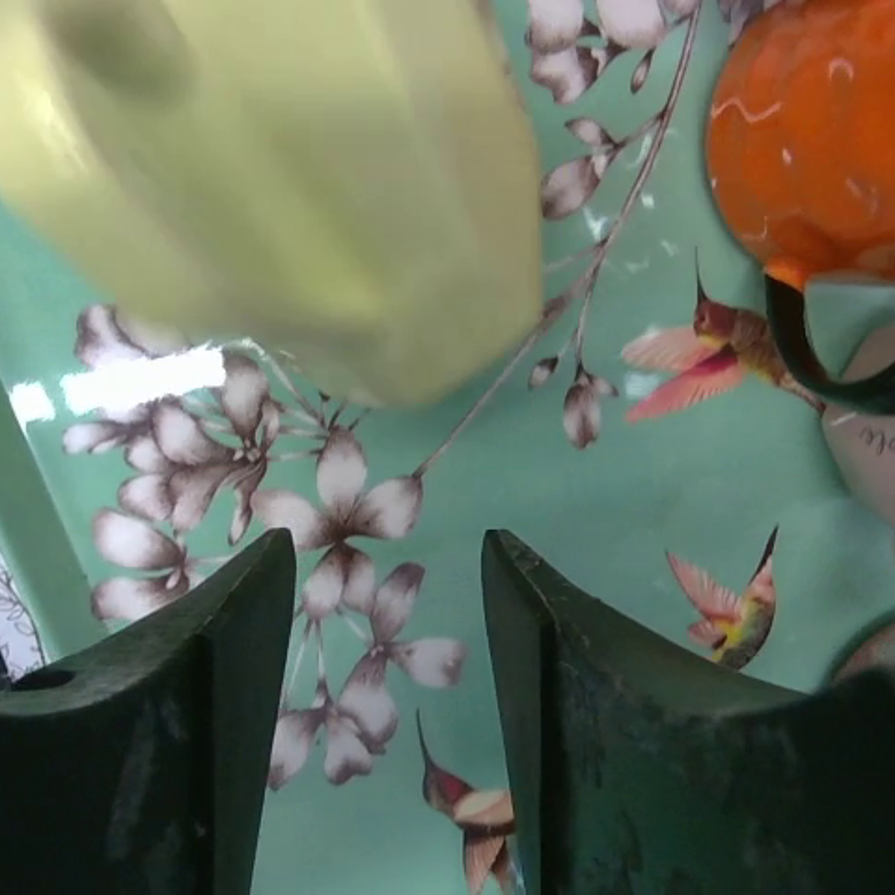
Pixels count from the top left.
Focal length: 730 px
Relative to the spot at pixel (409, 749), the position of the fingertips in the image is higher.
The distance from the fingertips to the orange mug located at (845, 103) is 0.134 meters.
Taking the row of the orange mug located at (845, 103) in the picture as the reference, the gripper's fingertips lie below it.
